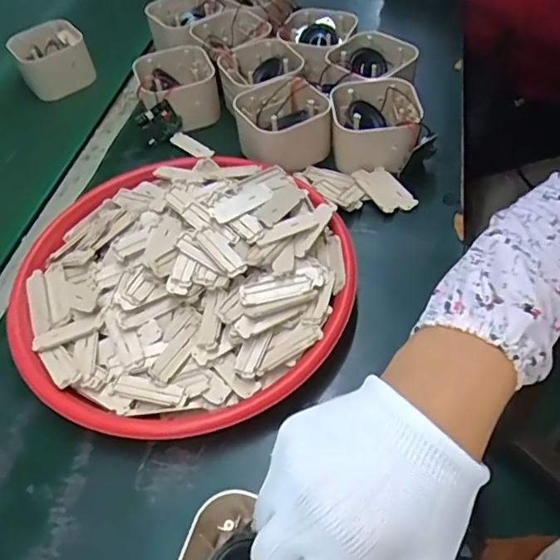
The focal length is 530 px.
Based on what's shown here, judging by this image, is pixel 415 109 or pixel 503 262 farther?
pixel 415 109

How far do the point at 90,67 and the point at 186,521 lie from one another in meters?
0.61

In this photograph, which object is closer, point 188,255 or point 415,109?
point 188,255

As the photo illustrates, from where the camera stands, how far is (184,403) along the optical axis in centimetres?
40.5

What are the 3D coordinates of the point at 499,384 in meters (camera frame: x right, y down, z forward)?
(0.106, 0.050, 0.258)

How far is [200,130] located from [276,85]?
110 millimetres

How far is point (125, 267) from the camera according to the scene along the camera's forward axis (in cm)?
45.6

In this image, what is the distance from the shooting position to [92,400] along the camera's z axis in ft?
1.34

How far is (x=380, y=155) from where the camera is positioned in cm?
54.5

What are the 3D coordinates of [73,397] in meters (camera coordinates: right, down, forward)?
(-0.155, 0.089, 0.402)

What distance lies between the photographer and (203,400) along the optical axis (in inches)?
16.20

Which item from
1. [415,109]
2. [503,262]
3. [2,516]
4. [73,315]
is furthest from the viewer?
[415,109]

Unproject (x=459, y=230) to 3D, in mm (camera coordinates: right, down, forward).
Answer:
(171, -47, 507)

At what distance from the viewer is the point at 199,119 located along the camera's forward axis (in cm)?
62.8

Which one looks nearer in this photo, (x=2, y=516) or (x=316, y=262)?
(x=2, y=516)

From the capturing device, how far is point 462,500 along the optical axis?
230mm

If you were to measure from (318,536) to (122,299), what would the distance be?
27.2 cm

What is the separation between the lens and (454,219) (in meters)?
0.51

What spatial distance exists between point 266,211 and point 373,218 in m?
0.12

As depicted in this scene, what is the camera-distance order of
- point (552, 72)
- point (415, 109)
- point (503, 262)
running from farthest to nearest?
point (552, 72) → point (415, 109) → point (503, 262)

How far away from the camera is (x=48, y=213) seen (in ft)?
1.88

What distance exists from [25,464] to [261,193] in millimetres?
289

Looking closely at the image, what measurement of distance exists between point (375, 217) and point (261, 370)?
206 mm
